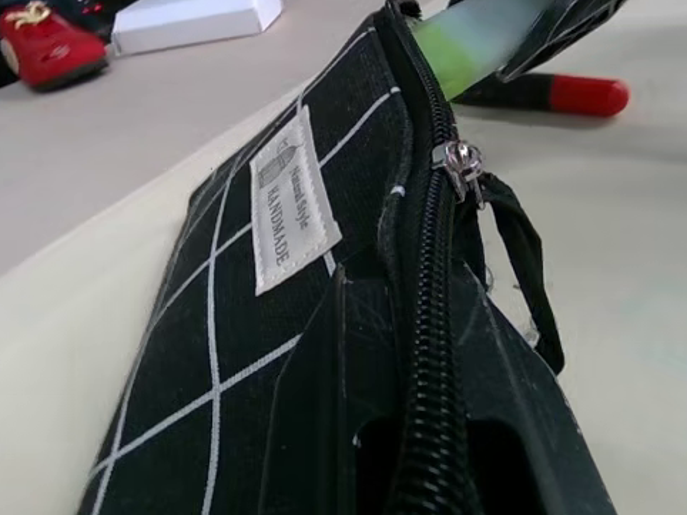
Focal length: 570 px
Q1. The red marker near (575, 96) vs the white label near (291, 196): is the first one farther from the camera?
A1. yes

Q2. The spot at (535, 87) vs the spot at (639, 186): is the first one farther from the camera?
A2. yes

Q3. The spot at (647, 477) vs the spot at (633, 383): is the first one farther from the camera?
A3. no

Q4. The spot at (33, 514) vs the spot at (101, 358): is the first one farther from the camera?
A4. no

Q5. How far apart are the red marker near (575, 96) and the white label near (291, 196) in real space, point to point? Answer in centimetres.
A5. around 18 cm

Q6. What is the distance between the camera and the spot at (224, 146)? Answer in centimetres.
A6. around 34 cm

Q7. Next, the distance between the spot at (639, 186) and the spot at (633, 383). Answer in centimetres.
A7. around 10 cm

